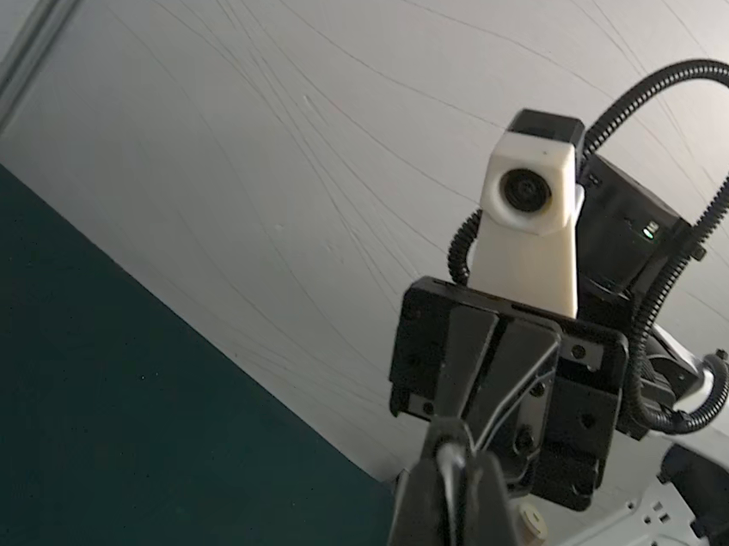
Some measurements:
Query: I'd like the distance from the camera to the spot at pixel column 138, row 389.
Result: About 68.4 cm
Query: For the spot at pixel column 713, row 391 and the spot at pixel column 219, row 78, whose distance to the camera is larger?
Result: The spot at pixel column 219, row 78
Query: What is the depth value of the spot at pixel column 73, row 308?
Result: About 70.7 cm
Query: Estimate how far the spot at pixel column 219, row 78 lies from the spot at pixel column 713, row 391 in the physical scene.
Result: About 65.9 cm
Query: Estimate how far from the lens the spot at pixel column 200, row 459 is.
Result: About 67.5 cm
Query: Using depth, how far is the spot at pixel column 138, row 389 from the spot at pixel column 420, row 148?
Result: About 40.8 cm
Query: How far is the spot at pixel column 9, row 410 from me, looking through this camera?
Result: About 58.2 cm
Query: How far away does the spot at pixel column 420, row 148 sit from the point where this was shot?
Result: About 73.6 cm
